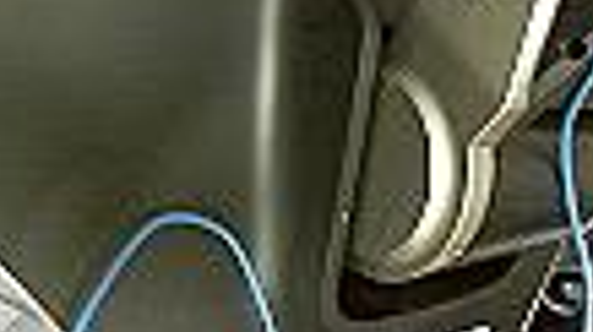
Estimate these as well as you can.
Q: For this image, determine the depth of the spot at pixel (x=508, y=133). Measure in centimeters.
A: ~21.3 centimeters
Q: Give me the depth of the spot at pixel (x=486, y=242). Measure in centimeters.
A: ~24.6 centimeters
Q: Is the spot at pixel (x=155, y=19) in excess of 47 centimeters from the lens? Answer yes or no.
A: No
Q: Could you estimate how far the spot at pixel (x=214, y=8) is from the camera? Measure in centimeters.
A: ~23.7 centimeters
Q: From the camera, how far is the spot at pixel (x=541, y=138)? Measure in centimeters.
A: ~24.2 centimeters
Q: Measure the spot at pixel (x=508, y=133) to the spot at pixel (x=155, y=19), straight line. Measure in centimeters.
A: ~16.4 centimeters
